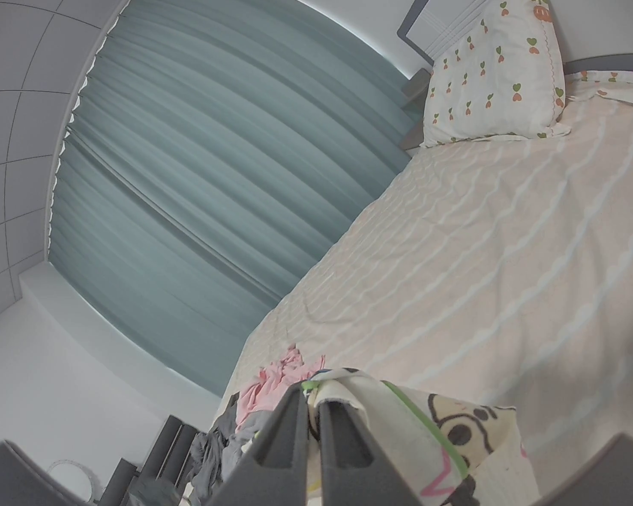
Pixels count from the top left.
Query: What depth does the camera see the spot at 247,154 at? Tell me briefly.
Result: 4.2 ft.
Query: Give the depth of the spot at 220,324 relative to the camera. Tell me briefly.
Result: 5.8 ft or so.
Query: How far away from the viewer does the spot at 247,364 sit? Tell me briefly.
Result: Depth: 3.5 ft.
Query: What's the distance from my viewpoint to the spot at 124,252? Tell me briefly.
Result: The camera is 5.1 ft from the spot at 124,252.
